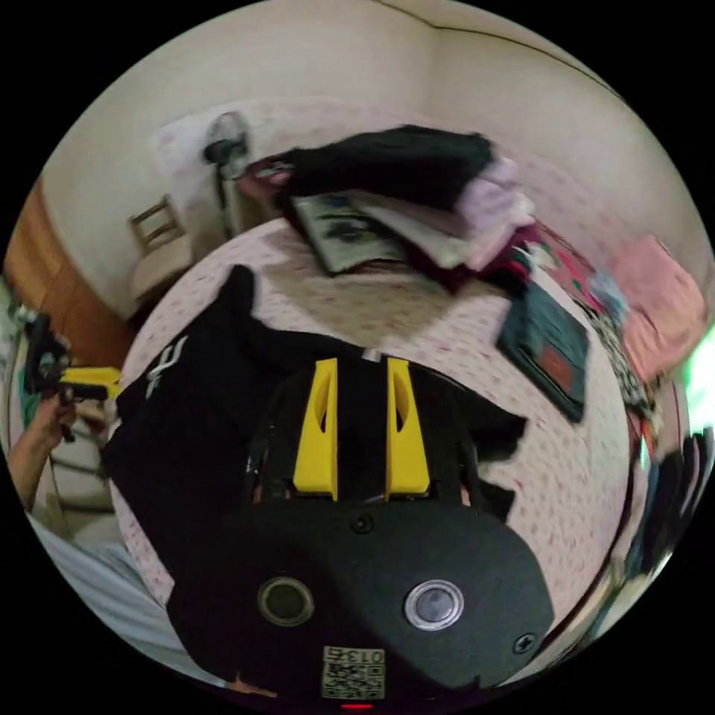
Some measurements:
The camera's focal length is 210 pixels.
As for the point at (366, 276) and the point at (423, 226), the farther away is the point at (366, 276).
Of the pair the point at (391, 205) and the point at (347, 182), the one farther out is the point at (391, 205).
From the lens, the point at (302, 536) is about 4.1 cm away.
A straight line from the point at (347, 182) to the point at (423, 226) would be 12.2 cm long.
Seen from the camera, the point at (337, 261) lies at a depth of 31.8 cm.
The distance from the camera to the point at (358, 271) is 37.7 cm.
